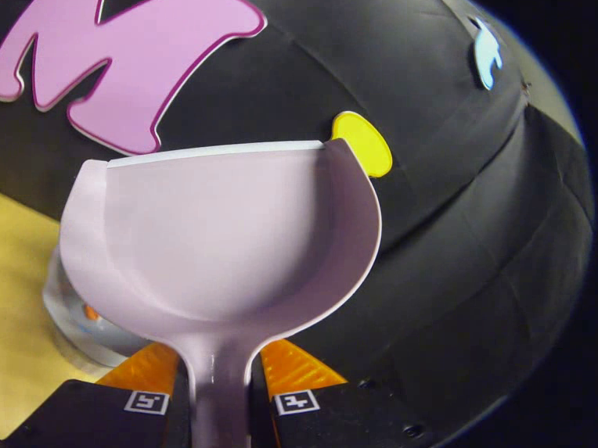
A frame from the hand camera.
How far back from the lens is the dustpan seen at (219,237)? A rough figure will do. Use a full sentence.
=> The dustpan seen at (219,237) is at a depth of 15 centimeters.
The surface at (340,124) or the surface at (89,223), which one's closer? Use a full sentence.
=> Comparing the surface at (89,223) and the surface at (340,124), the smaller distance from the camera belongs to the surface at (89,223).
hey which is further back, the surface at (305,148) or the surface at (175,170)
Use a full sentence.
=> For the surface at (305,148) versus the surface at (175,170), the deeper object is the surface at (305,148).
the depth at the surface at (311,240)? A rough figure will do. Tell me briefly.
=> The surface at (311,240) is at a depth of 16 centimeters.
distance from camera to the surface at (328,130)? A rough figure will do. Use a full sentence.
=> The camera is separated from the surface at (328,130) by 29 centimeters.
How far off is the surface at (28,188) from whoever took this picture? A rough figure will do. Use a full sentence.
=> Seen from the camera, the surface at (28,188) lies at a depth of 22 centimeters.
